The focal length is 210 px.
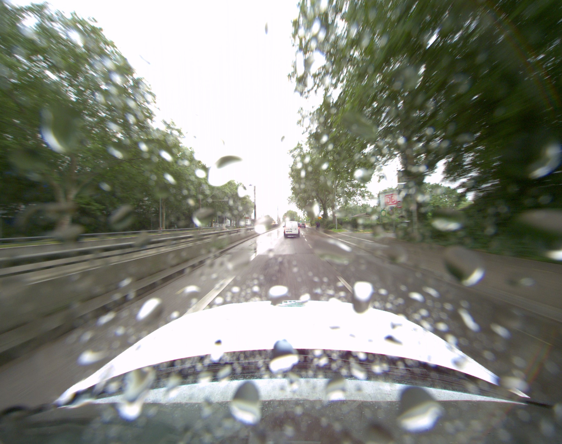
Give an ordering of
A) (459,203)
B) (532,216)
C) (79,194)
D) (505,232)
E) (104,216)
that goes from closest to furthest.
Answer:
(532,216)
(505,232)
(459,203)
(79,194)
(104,216)

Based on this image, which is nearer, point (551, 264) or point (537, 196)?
point (551, 264)

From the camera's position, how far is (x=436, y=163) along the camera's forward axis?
29.5 ft

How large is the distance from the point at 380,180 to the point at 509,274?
23.6 meters

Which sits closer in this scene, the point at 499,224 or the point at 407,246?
the point at 499,224

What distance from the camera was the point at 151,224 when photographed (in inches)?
2111

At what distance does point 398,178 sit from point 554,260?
9114mm

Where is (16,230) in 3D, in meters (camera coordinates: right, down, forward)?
(-35.47, 1.22, 27.75)

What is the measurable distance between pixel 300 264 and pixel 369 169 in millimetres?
7961

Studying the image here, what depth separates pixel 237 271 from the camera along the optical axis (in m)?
6.77

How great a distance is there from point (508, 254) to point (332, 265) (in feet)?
23.2

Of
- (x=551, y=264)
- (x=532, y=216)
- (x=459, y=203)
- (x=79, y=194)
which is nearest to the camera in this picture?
(x=551, y=264)

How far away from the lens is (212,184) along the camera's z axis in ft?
198

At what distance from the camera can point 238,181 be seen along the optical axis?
75.0 metres

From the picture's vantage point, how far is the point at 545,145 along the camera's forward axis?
6.78 m

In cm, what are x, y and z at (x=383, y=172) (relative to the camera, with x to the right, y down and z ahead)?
(1233, -591, 2627)

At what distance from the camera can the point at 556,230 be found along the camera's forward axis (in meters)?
6.92

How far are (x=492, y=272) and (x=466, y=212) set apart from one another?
6.38 metres

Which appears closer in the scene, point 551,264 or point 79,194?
point 551,264

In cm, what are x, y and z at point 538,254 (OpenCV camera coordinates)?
(892, 116, 741)

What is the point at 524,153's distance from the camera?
7.34 m

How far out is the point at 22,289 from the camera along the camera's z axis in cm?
930

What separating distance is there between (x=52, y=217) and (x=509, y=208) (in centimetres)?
4922
